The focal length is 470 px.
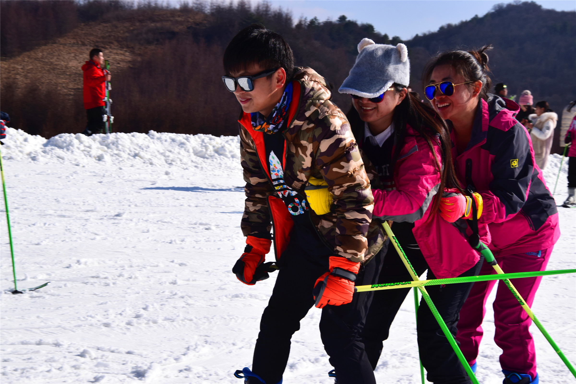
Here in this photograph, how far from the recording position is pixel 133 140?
10133 millimetres

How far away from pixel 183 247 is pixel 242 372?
8.90 ft

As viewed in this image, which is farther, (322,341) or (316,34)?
(316,34)

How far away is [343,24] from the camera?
39.2m

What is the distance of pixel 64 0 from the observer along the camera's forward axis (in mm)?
29828

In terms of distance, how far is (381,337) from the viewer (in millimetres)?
2127

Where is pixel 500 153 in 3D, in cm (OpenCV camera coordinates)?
(88, -16, 193)

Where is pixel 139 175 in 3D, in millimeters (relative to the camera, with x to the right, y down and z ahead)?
(-2739, -311, 8555)

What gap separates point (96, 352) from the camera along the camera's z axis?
240cm

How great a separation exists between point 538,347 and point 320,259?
176cm

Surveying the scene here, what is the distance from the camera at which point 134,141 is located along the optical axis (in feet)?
33.1

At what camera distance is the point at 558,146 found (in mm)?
27016

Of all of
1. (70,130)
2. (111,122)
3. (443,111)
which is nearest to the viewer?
(443,111)

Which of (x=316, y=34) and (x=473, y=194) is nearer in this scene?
(x=473, y=194)

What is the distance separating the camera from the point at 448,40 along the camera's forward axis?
61.2 metres

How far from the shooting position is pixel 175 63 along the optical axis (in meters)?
25.0

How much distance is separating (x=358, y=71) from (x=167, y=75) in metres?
23.5

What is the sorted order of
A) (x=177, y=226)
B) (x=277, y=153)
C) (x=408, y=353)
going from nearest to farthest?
(x=277, y=153), (x=408, y=353), (x=177, y=226)

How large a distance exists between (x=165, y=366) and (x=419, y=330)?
4.06 ft

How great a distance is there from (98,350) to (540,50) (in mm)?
63046

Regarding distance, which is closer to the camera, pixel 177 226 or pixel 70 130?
pixel 177 226

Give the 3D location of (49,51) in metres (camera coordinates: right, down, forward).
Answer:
(-12.79, -7.53, 24.98)

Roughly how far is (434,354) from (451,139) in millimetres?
938
